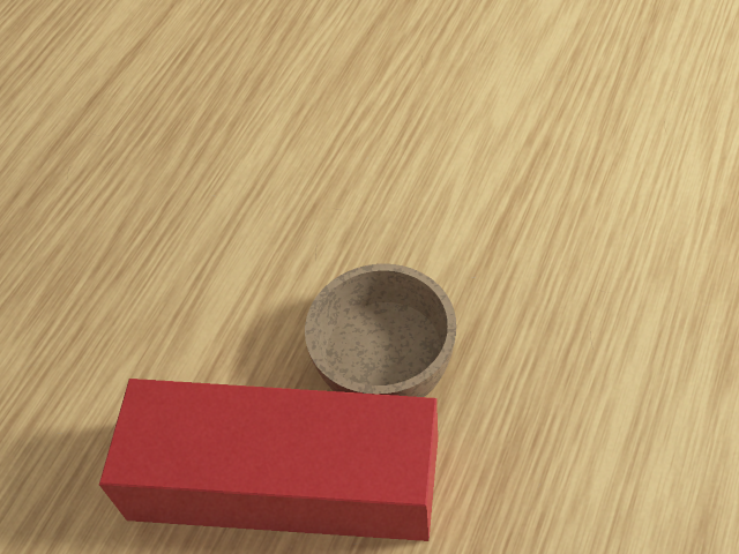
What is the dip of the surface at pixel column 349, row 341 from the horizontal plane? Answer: roughly 0 degrees
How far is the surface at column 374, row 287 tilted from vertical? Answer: roughly 9 degrees
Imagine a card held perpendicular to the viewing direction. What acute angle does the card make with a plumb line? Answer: roughly 56 degrees
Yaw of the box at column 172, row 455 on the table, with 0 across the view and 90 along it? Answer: roughly 7 degrees
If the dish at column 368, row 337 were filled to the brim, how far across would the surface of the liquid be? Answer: roughly 73 mm
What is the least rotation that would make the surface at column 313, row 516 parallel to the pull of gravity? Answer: roughly 0 degrees
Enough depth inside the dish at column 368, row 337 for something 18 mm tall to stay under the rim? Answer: yes
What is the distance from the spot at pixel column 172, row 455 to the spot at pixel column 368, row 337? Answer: roughly 136 mm
